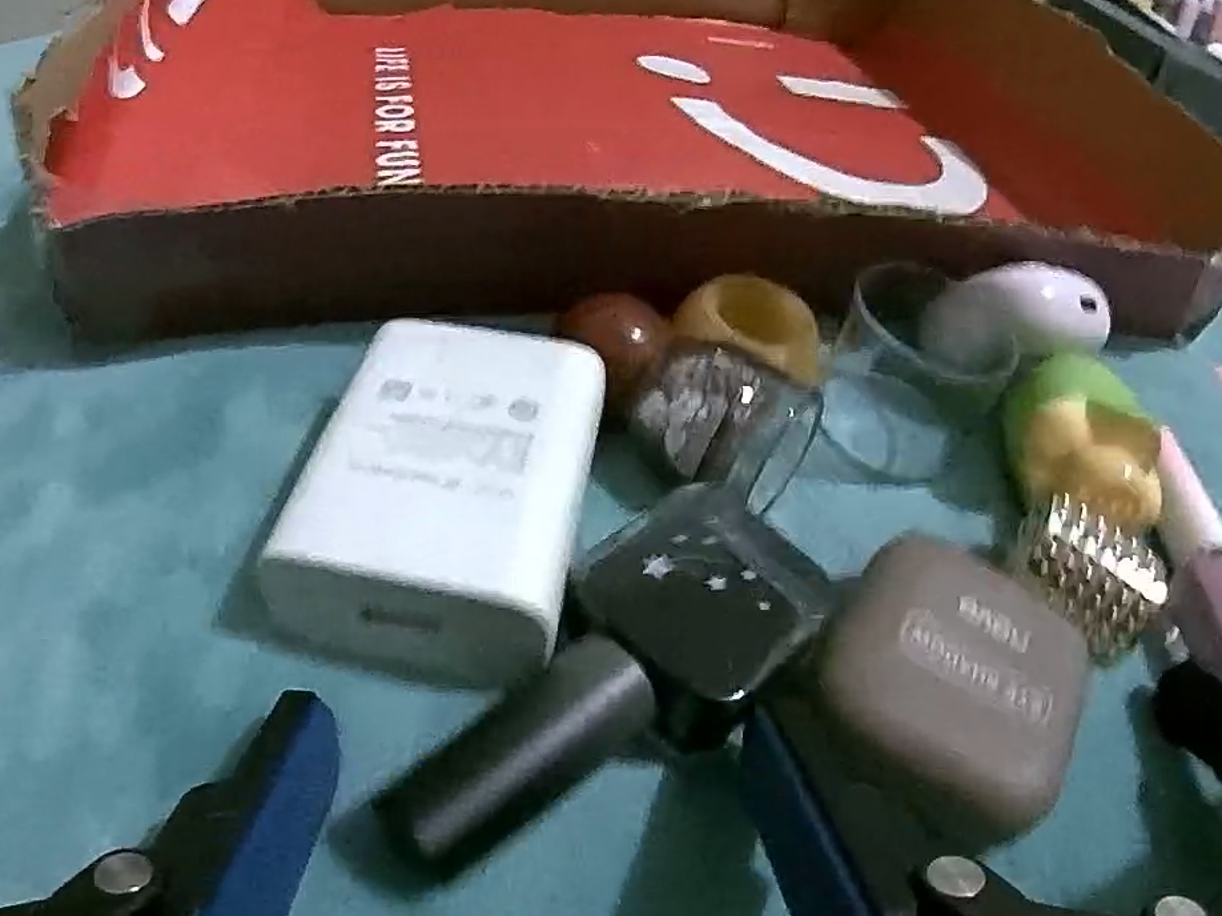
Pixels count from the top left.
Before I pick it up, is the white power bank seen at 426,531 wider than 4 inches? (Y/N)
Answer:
N.
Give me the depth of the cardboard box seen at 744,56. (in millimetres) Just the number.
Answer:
340
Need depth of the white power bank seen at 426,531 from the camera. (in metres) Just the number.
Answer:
0.118
